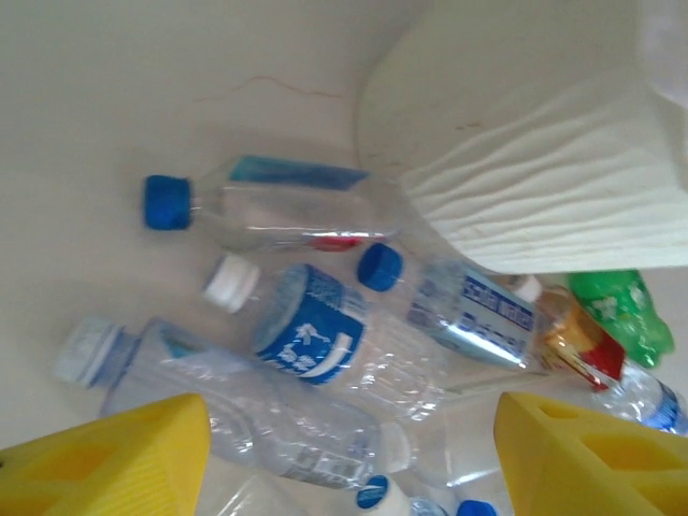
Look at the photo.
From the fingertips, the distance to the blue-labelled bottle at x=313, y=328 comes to 0.138 metres.
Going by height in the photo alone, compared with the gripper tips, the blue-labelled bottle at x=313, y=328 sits higher.
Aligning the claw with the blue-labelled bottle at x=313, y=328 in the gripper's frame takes 0.019 metres to the left and 0.063 metres down.
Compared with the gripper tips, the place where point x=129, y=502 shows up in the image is lower.
